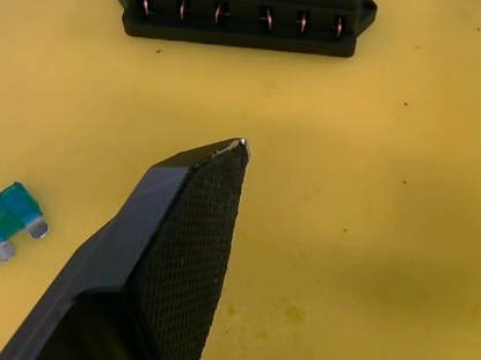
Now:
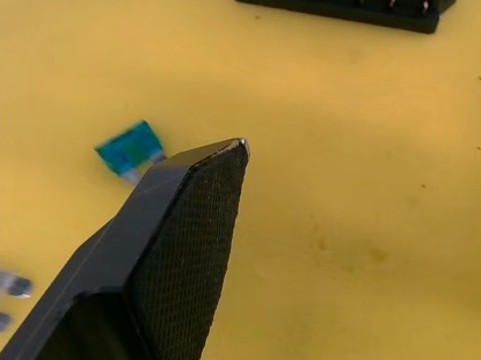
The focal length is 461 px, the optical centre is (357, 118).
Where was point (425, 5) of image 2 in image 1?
[339, 27]
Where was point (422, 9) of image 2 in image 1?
[336, 33]
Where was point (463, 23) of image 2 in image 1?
[384, 44]
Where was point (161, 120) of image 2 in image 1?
[40, 181]
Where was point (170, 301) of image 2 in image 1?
on the gripper
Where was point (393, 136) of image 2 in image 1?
[309, 174]
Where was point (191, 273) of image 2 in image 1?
on the gripper
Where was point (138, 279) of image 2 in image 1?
on the gripper
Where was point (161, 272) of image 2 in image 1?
on the gripper
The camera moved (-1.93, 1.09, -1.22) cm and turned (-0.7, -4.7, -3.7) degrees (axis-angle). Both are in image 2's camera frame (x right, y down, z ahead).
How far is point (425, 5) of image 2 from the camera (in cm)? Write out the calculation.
In image 1: (339, 27)
Lens distortion: small
Corrected for the turn = (339, 27) rotated by (0.7, 4.7, 3.7) degrees = (383, 21)
Shift in x = 383 − 425 = -42 px
Pixels from centre = 383 − 357 = 26 px
Depth = (focal length × move right − pixels from centre × move ahead) / shift = (461 × (-1.93) − 26 × (-1.22)) / (-42) = (-889.73 − (-31.72)) / (-42) = -858.01 / (-42) = 20.4 cm
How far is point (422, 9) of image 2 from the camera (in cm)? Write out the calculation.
In image 1: (336, 33)
Lens distortion: small
Corrected for the turn = (336, 33) rotated by (0.7, 4.7, 3.7) degrees = (380, 27)
Shift in x = 380 − 422 = -42 px
Pixels from centre = 380 − 357 = 23 px
Depth = (focal length × move right − pixels from centre × move ahead) / shift = (461 × (-1.93) − 23 × (-1.22)) / (-42) = (-889.73 − (-28.06)) / (-42) = -861.67 / (-42) = 20.5 cm
